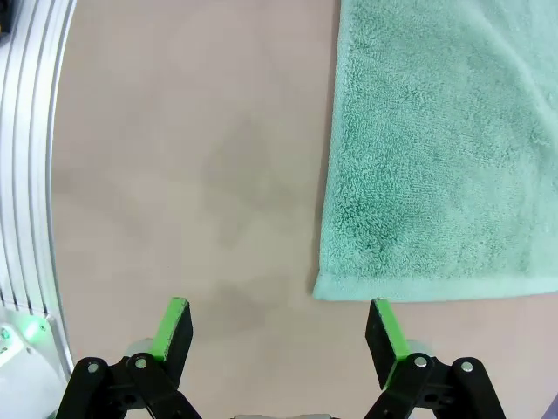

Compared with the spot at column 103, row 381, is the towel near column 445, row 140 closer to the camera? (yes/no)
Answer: No.
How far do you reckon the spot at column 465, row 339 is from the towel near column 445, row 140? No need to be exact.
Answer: Around 16 cm.
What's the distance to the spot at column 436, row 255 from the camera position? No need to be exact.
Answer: Around 19 cm.
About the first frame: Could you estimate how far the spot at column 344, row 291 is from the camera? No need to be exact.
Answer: Around 19 cm.
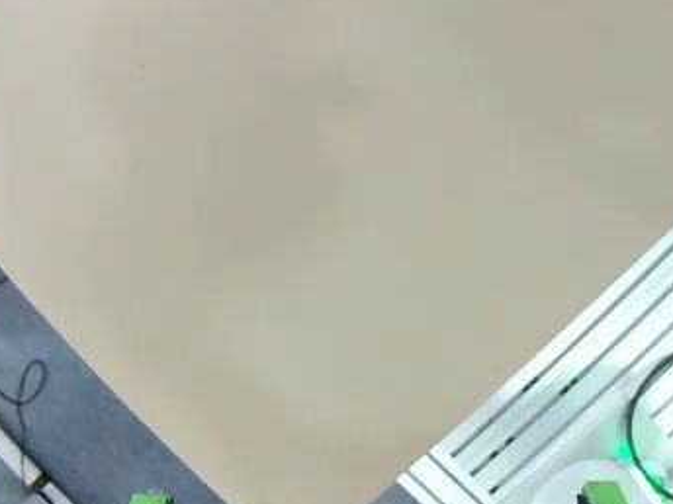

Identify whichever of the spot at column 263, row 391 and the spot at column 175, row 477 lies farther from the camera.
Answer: The spot at column 175, row 477.
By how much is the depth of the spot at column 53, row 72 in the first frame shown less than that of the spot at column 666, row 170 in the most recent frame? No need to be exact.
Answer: 26 cm.
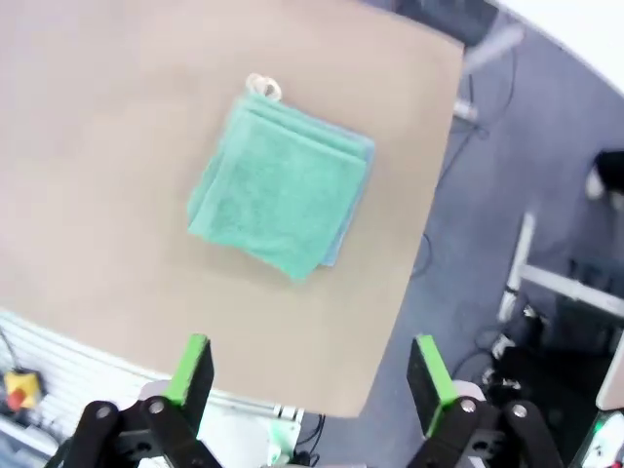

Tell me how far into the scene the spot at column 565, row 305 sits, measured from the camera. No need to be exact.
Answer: Around 141 cm.
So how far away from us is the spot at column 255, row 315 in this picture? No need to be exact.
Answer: Around 47 cm.
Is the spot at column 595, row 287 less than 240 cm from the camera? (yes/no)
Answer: Yes.
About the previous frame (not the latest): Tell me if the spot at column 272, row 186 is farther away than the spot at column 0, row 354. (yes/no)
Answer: No.
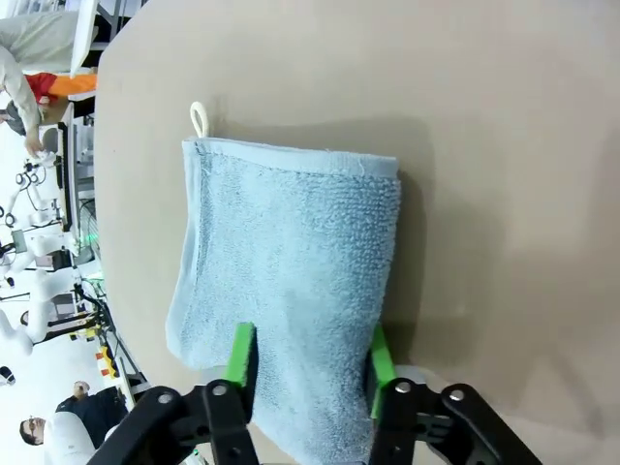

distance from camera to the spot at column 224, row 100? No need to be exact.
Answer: Around 22 cm.
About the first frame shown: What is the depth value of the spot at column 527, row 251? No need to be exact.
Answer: Around 20 cm.
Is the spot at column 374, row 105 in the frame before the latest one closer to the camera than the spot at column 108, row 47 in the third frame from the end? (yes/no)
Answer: Yes.
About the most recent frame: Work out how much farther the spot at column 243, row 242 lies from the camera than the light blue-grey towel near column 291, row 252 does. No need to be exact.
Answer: Around 4 cm.
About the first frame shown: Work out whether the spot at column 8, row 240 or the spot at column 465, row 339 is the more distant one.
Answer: The spot at column 8, row 240.
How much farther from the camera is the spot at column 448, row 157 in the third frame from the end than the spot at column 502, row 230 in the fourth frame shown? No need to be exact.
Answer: 44 cm.
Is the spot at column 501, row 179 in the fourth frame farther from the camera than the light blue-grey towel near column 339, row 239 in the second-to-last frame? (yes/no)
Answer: No.
